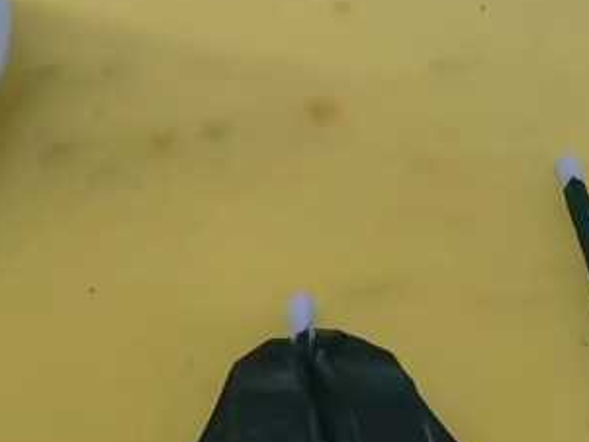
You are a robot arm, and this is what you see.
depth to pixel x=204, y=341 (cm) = 10.8
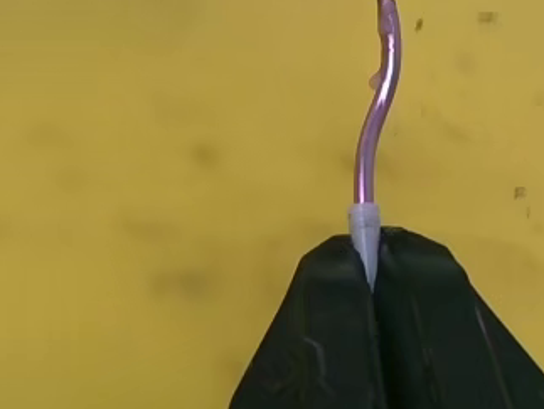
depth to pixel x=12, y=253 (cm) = 12.4
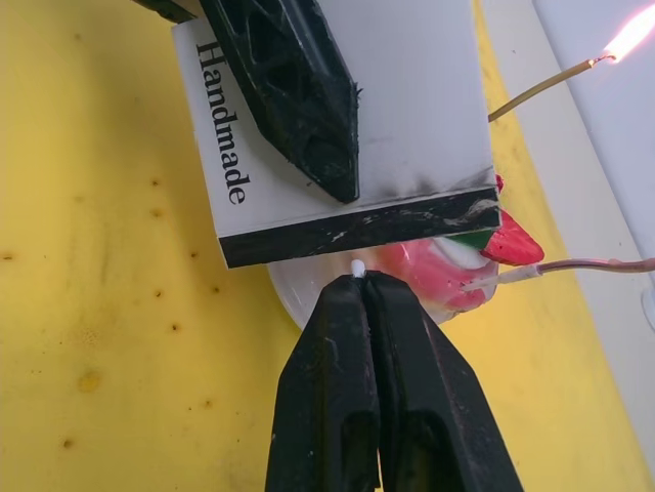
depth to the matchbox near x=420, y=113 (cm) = 9.9
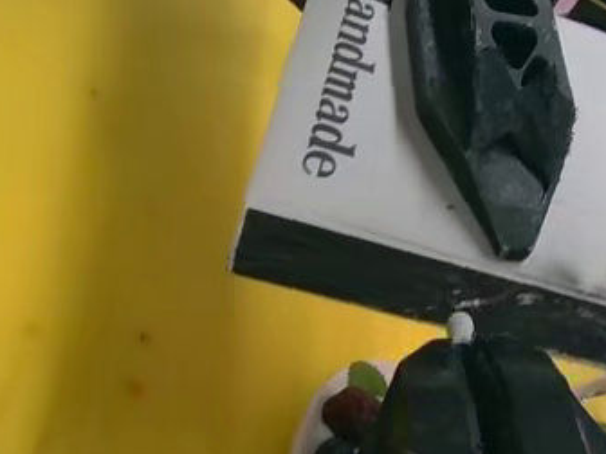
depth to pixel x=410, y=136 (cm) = 11.8
